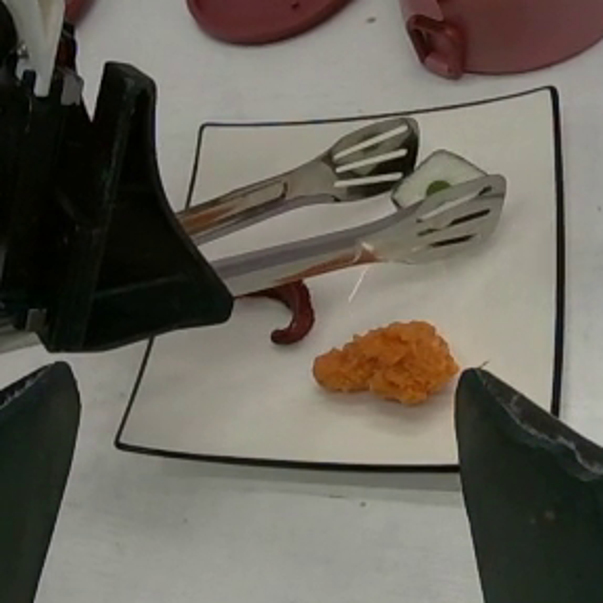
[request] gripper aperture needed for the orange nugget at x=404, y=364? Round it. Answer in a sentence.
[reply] That'd be about 3 cm.
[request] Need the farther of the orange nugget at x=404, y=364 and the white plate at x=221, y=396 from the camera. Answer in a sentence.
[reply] The white plate, it's more distant.
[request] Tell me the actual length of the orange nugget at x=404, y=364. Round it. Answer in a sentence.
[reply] It measures roughly 5 cm.
